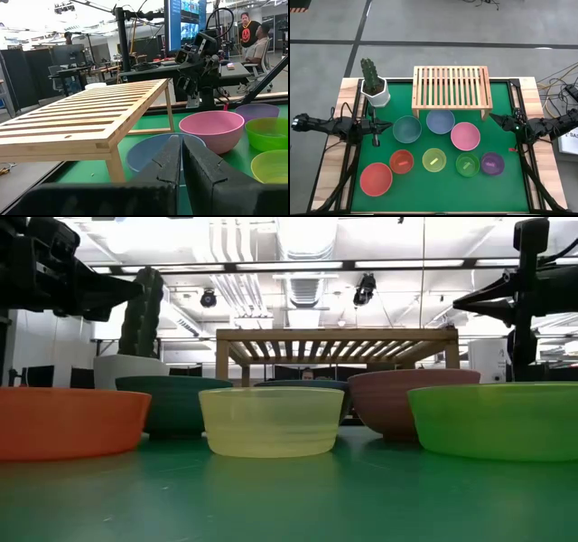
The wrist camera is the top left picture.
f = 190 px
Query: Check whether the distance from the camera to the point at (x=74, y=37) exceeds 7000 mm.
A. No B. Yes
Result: A
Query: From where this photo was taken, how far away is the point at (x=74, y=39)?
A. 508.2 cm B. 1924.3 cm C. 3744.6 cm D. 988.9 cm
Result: A
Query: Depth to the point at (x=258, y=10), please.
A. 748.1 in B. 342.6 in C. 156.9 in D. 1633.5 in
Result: C
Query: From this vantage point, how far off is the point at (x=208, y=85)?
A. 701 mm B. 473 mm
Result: A
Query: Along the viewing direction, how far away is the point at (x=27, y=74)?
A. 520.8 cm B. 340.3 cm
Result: A
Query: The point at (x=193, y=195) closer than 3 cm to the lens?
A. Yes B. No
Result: B
